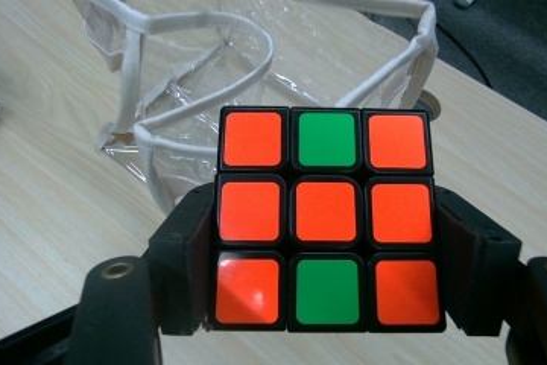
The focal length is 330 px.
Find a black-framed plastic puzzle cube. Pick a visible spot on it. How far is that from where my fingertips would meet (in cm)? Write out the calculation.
Where the fingertips would meet: pixel (315, 201), depth ≈ 11.2 cm
Black-framed plastic puzzle cube: pixel (325, 219), depth ≈ 8.1 cm
Forward = object depth - fingertip depth = 8.1 - 11.2 = -3.1 cm
Right of the fingertips ≈ 0.0 cm
Down from the fingertips ≈ 0.3 cm
Straight-line distance = sqrt(forward^2 + right^2 + down^2) = sqrt((-3.1)^2 + 0.0^2 + 0.3^2) = 3.1 cm
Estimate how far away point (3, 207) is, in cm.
30.3
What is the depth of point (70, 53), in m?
0.377
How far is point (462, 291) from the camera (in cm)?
7.1
